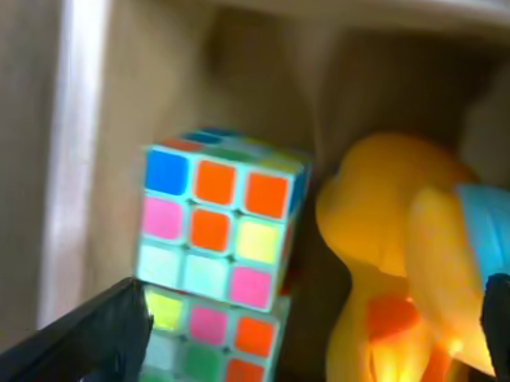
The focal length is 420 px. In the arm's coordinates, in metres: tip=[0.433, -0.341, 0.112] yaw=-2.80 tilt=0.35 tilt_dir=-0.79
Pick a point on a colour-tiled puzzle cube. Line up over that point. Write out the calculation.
Colour-tiled puzzle cube: pixel (228, 181)
Spot straight below the gripper: (342, 217)
Gap right in the picture ~ -0.042 m
Gap up in the picture ~ 0.013 m
Picture right, in the arm's axes = (cos(yaw), sin(yaw)) = (cos(-2.80), sin(-2.80)) = (-0.942, -0.335)
Picture up, in the arm's axes = (-sin(yaw), cos(yaw)) = (0.335, -0.942)
Move = gap right * picture right + gap up * picture up = -0.042 * (-0.942, -0.335) + 0.013 * (0.335, -0.942) = (0.044, 0.002) m
New position = tip + move = (0.433, -0.341) + (0.044, 0.002) = (0.477, -0.339) m
Distance to move = sqrt(0.044**2 + 0.002**2) = 0.044 m
Lined up before moving (within 0.02 m)? 0.044 >= 0.02, so no
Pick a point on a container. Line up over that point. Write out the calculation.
Container: pixel (306, 53)
Spot straight below the gripper: (342, 217)
Gap right in the picture ~ -0.024 m
Gap up in the picture ~ 0.064 m
Picture right, in the arm's axes = (cos(yaw), sin(yaw)) = (cos(-2.80), sin(-2.80)) = (-0.942, -0.335)
Picture up, in the arm's axes = (-sin(yaw), cos(yaw)) = (0.335, -0.942)
Move = gap right * picture right + gap up * picture up = -0.024 * (-0.942, -0.335) + 0.064 * (0.335, -0.942) = (0.044, -0.052) m
New position = tip + move = (0.433, -0.341) + (0.044, -0.052) = (0.477, -0.393) m
Distance to move = sqrt(0.044**2 + (-0.052)**2) = 0.068 m
Lined up before moving (within 0.02 m)? 0.068 >= 0.02, so no
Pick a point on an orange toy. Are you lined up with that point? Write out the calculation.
Orange toy: pixel (383, 350)
Spot straight below the gripper: (342, 217)
Gap right in the picture ~ 0.017 m
Gap up in the picture ~ -0.040 m
Picture right, in the arm's axes = (cos(yaw), sin(yaw)) = (cos(-2.80), sin(-2.80)) = (-0.942, -0.335)
Picture up, in the arm's axes = (-sin(yaw), cos(yaw)) = (0.335, -0.942)
Move = gap right * picture right + gap up * picture up = 0.017 * (-0.942, -0.335) + (-0.040) * (0.335, -0.942) = (-0.029, 0.032) m
New position = tip + move = (0.433, -0.341) + (-0.029, 0.032) = (0.404, -0.309) m
Distance to move = sqrt((-0.029)**2 + 0.032**2) = 0.043 m
Lined up (within 0.02 m)? 0.043 >= 0.02, so no
